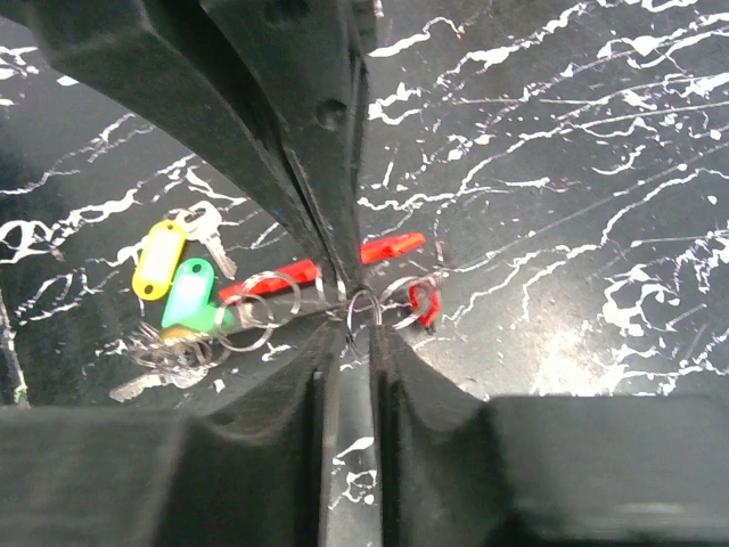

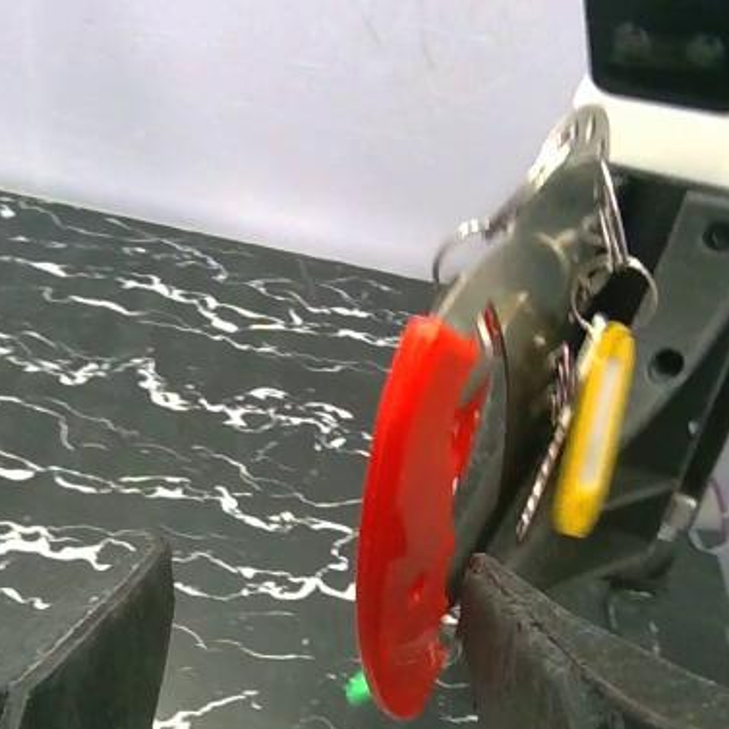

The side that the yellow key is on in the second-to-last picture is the left.
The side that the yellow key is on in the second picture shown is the right.
